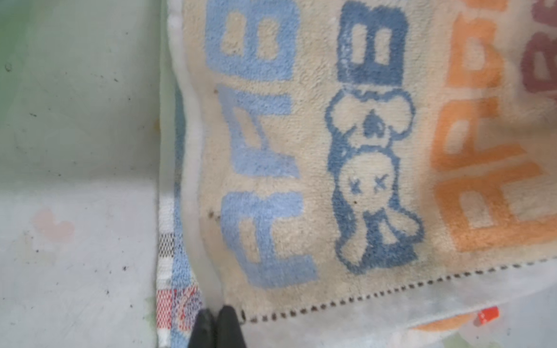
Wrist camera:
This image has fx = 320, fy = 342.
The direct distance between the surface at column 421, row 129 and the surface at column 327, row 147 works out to 2 in.
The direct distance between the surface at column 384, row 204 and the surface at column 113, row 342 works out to 5 in.
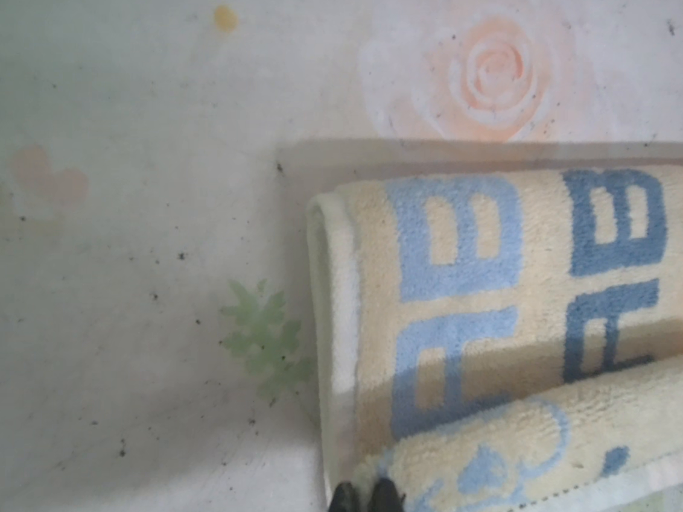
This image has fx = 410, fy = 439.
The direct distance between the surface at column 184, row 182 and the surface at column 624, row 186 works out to 5 in.
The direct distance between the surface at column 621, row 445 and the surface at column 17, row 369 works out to 7 in.
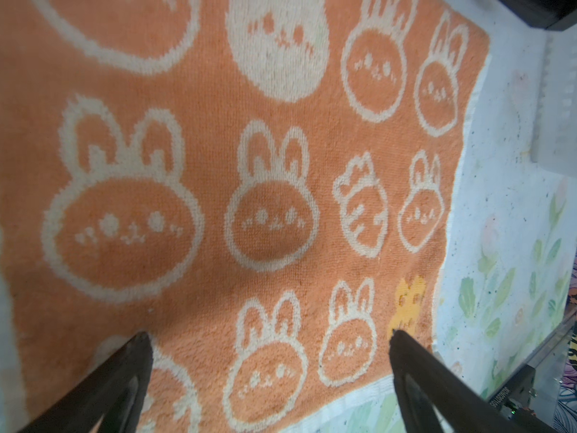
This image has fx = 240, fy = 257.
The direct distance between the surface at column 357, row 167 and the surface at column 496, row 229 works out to 8 in.
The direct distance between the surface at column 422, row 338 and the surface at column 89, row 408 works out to 9 in.
